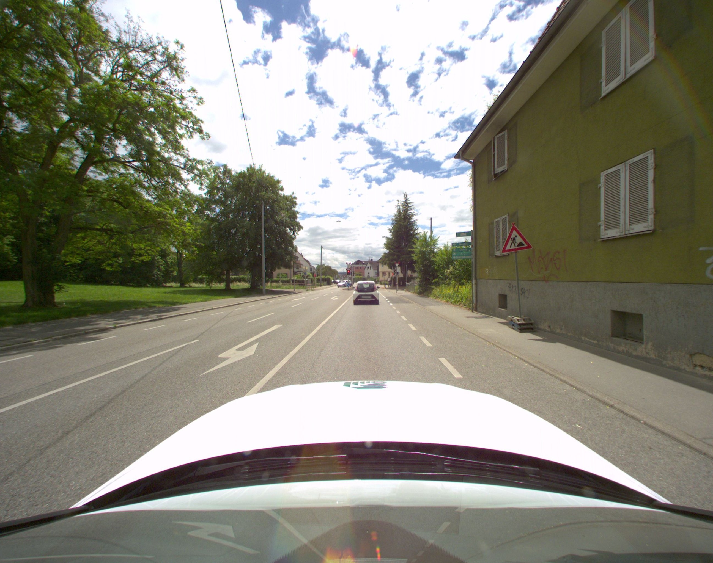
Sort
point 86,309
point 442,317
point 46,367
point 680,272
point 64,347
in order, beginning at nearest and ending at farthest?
point 680,272 → point 46,367 → point 64,347 → point 442,317 → point 86,309

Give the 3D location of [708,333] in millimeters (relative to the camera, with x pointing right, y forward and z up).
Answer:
(4800, 3687, -730)

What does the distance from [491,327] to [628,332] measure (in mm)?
3157

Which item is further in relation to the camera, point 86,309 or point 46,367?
point 86,309

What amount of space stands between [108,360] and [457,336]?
7.93 m

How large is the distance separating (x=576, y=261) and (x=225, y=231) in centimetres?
3304

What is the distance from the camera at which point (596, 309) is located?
5.51m

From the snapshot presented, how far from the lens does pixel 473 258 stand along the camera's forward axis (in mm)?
11382

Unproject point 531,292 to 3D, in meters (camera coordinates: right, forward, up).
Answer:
(4.88, 7.66, -0.35)

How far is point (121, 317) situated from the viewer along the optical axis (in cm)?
1159

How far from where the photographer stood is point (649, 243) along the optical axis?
14.5ft

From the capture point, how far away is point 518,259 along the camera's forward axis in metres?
8.27

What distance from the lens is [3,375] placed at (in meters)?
4.68

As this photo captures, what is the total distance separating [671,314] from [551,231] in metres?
3.21

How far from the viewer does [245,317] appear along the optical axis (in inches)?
452

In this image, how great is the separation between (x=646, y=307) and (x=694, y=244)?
1180 mm

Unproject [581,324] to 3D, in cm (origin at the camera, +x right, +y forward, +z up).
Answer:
(486, 588, -97)

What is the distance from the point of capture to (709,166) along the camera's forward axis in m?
3.66

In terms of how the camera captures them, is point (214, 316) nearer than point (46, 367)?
No

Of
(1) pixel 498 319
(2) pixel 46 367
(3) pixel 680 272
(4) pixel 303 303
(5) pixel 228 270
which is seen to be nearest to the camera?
(3) pixel 680 272

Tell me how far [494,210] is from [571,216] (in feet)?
12.5

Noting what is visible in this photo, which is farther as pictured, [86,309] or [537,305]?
[86,309]

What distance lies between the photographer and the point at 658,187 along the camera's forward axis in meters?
4.29
